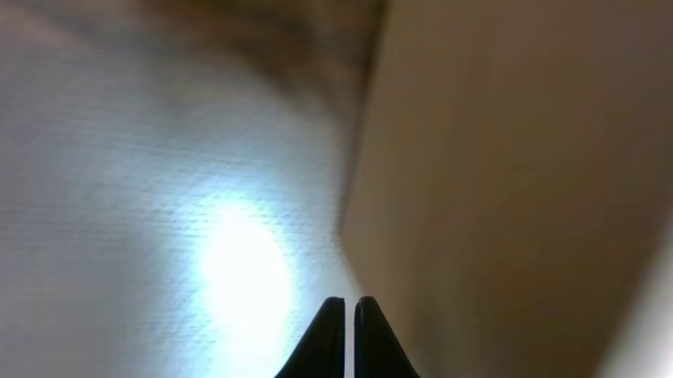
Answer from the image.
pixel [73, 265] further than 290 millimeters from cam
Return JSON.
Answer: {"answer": false}
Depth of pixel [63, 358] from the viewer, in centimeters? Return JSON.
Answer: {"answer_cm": 15.1}
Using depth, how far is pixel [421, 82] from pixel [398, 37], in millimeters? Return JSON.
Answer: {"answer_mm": 23}
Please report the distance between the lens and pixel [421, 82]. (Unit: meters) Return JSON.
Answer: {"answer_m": 0.102}
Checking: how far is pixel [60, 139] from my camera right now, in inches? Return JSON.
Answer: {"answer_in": 4.6}
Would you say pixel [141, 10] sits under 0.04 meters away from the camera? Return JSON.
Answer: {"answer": false}
